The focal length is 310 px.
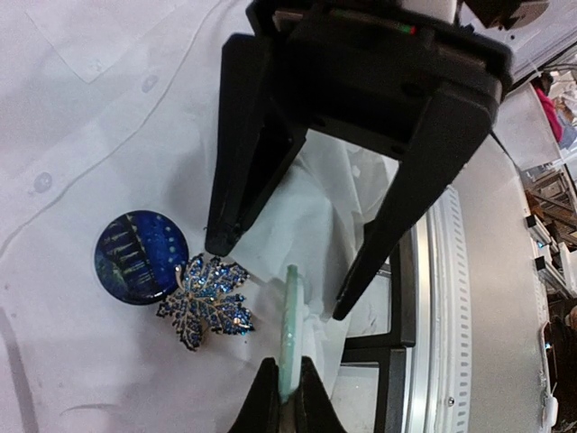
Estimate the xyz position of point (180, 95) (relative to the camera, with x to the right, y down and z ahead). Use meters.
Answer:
(-0.072, -0.081, 0.193)

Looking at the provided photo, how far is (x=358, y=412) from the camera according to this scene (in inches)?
6.78

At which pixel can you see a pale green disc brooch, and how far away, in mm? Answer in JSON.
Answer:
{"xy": [290, 316], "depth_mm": 81}

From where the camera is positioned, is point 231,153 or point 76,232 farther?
point 76,232

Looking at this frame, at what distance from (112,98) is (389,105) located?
163 mm

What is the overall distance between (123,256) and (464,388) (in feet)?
1.13

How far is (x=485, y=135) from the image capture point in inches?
2.78

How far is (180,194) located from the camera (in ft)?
0.55

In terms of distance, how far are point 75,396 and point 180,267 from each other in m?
0.08

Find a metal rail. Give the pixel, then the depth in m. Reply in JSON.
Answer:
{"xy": [453, 299], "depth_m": 0.298}

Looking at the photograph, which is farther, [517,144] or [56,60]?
[517,144]

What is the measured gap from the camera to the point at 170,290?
127 millimetres

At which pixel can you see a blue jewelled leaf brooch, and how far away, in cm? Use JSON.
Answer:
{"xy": [206, 302], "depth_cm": 12.6}

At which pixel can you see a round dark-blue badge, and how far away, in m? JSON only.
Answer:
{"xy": [141, 257], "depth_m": 0.128}

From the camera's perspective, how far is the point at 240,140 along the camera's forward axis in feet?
0.32

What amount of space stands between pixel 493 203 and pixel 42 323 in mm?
625

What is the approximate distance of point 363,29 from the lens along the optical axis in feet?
0.28

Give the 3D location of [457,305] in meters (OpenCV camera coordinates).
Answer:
(0.192, 0.104, 0.297)

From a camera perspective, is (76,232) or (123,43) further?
(123,43)

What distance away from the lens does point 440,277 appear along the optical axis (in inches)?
11.68

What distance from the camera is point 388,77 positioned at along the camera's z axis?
86 mm
